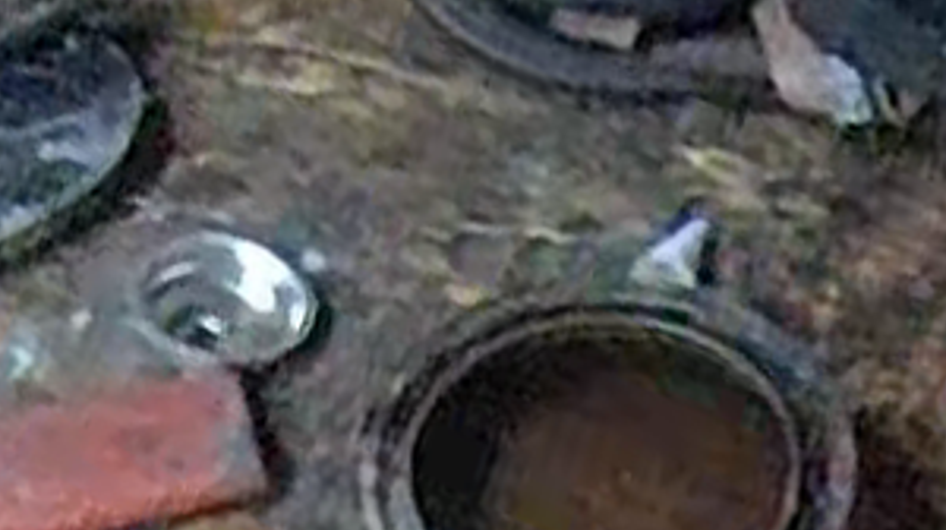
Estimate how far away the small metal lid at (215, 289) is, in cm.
56.1
